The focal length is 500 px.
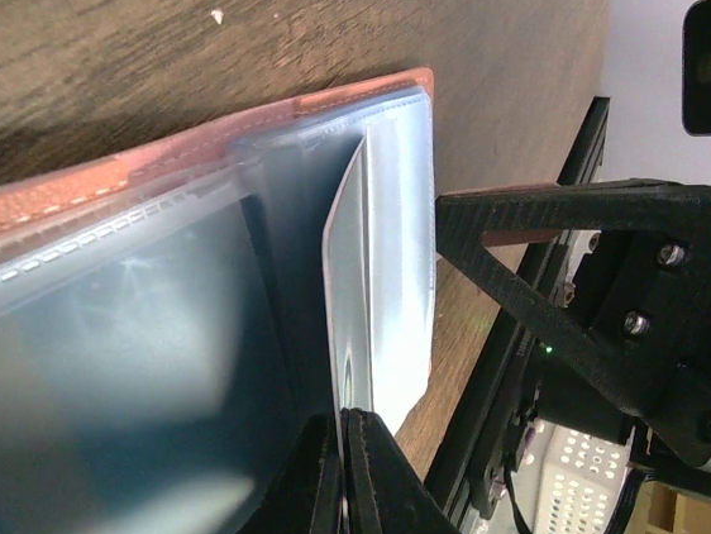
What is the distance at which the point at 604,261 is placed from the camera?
6.40 inches

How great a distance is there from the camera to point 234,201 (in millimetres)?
80

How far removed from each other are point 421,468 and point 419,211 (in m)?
0.128

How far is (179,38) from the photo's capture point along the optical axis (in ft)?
0.230

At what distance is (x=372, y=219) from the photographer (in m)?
0.118

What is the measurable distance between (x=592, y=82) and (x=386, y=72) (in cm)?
35.8

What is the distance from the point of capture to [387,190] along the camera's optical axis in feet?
0.397

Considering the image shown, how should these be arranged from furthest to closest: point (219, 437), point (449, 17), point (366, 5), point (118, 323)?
point (449, 17)
point (366, 5)
point (219, 437)
point (118, 323)

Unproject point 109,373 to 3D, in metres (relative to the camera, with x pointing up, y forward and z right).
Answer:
(-0.014, 0.064, -0.033)

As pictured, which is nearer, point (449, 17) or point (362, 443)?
point (362, 443)

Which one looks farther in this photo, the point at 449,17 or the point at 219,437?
the point at 449,17

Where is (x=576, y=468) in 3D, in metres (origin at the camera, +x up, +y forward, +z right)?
(-0.232, 0.574, 0.253)

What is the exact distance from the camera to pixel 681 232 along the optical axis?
0.131 m

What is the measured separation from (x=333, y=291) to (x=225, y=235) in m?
0.033

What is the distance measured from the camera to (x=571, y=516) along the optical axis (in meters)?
0.605

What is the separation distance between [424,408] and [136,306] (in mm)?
152

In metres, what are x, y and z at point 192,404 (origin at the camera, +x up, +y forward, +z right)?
(-0.022, 0.080, -0.027)

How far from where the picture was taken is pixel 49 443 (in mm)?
58

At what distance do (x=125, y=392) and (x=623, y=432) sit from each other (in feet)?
1.005

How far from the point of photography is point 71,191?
58mm

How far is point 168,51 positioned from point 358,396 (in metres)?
0.090

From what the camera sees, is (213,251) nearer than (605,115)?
Yes

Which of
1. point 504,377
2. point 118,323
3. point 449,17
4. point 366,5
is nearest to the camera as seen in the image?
point 118,323
